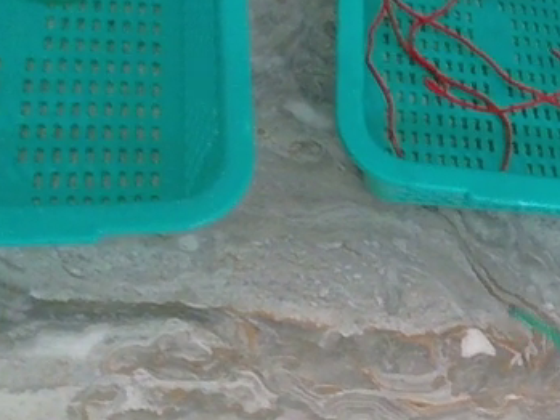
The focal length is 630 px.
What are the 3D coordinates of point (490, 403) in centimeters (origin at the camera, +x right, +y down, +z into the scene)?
(12.2, 11.3, 35.0)

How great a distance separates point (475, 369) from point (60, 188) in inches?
10.23

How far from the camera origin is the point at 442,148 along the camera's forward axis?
40.8 cm

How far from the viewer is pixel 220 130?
0.293 meters

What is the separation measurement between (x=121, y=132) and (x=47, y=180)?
5.0 cm

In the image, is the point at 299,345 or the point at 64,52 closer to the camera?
the point at 299,345

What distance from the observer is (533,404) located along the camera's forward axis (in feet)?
1.153

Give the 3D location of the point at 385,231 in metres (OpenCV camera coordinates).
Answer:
(0.066, 0.014, 0.386)

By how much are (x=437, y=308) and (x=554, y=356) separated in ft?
0.261

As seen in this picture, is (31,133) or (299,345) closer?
(299,345)

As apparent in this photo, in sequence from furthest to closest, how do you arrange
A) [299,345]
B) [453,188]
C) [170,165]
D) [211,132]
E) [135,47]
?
1. [135,47]
2. [170,165]
3. [299,345]
4. [211,132]
5. [453,188]

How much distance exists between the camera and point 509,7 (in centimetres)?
46.0

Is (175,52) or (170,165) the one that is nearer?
(170,165)

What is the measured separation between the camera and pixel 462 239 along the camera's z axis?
0.388 m

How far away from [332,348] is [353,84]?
15.0 cm

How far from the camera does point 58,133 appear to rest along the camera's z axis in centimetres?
39.2

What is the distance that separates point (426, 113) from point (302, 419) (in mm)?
213

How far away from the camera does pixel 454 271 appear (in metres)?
0.380

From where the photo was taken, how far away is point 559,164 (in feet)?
1.349

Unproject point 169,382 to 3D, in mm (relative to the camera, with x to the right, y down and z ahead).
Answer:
(-58, 92, 343)

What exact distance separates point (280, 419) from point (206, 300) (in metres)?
0.077

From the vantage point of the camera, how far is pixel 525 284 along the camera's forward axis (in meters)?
0.380

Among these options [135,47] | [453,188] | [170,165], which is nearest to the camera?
[453,188]
